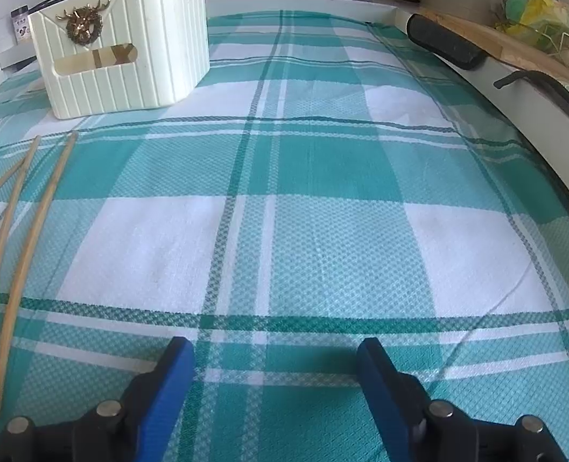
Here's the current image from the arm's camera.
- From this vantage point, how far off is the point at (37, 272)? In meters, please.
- 0.140 m
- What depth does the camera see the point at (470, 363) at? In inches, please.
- 4.4 in
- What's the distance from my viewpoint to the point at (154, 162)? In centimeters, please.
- 20.7 cm
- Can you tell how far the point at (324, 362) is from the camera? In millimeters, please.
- 116 mm
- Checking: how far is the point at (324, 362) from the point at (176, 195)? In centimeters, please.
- 12.3 cm
